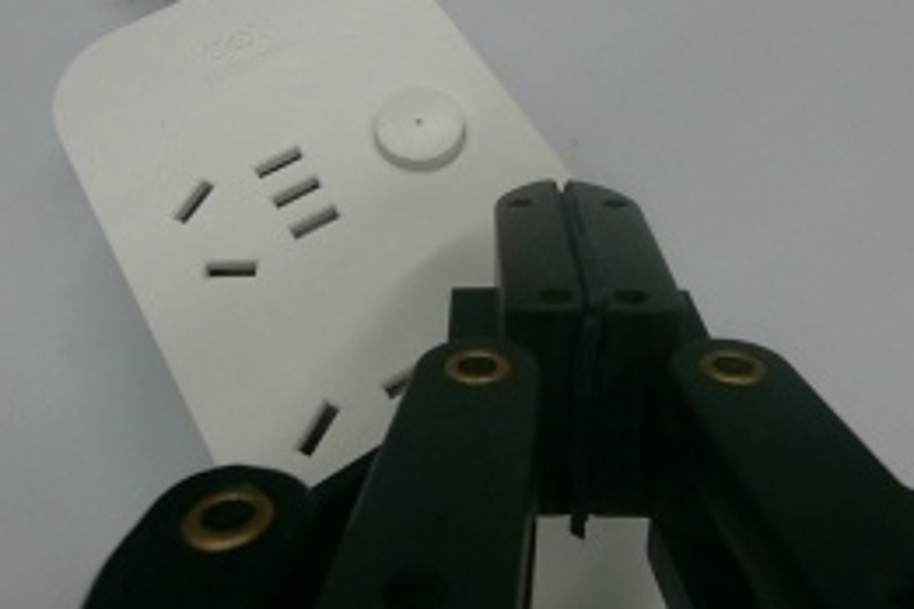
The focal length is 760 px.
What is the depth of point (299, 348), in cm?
10.8
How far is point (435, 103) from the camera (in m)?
0.124
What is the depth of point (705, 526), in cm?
6.9
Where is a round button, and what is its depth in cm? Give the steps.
Location: (421, 131)
Endpoints: (376, 127), (464, 127)
Apparent span = 464 - 376 = 88 px
Real span ≈ 1.4 cm
Distance = focal length × real span / apparent span = 760 × 1.4 / 88 = 12.1 cm
